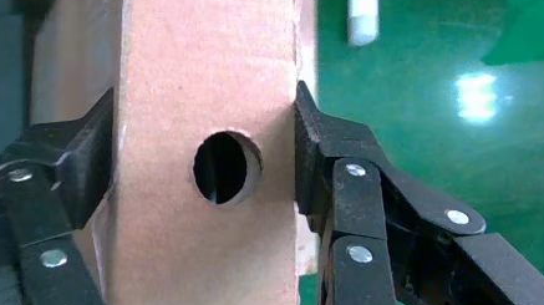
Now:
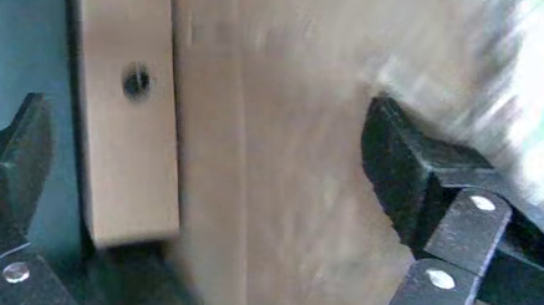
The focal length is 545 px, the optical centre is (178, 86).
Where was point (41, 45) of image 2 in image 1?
[6, 53]
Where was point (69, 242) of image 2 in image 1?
hidden
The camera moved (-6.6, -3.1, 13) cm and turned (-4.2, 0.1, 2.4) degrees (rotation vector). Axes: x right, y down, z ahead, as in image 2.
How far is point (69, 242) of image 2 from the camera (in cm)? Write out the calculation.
In image 1: hidden, so can't triangulate
Depth by eye ~ 34.6 cm
